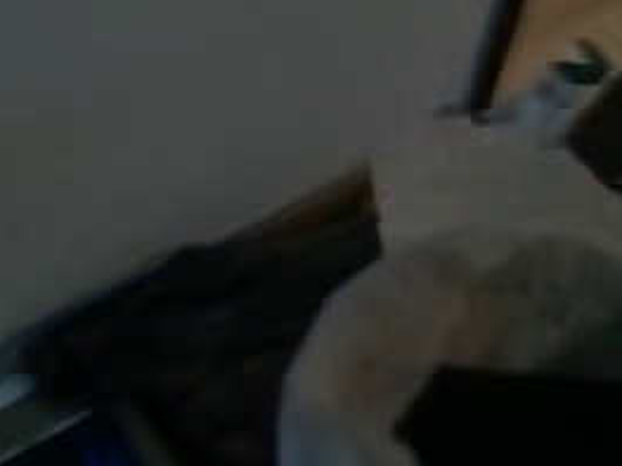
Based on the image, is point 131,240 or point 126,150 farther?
point 131,240

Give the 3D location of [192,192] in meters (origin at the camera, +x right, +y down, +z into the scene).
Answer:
(-0.073, -0.026, 0.610)

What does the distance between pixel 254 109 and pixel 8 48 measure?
0.571 feet

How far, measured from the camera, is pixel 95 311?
0.602 m

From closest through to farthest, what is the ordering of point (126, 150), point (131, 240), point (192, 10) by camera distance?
point (192, 10) < point (126, 150) < point (131, 240)

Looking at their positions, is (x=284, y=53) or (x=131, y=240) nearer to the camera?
(x=284, y=53)

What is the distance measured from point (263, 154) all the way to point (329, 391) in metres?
0.546

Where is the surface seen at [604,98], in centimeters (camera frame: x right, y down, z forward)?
(22.1, -10.2, 70.8)

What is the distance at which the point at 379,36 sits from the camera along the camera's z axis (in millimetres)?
588

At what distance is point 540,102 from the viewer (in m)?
0.687

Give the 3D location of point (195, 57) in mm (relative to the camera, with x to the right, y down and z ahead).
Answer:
(-60, -92, 506)

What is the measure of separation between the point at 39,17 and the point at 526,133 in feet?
1.285

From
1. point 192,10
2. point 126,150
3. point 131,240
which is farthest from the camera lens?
point 131,240

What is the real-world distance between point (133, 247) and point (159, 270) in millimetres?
26

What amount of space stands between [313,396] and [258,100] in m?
0.498

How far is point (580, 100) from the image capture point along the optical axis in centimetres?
69.9

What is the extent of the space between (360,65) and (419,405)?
0.530 metres

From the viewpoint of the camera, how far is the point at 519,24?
2.222ft

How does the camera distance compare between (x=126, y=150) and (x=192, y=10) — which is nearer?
(x=192, y=10)

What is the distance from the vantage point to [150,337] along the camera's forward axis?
23.15 inches

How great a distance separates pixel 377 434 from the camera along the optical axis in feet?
0.258

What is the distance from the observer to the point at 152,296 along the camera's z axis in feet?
1.973

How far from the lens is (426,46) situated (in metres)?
0.627
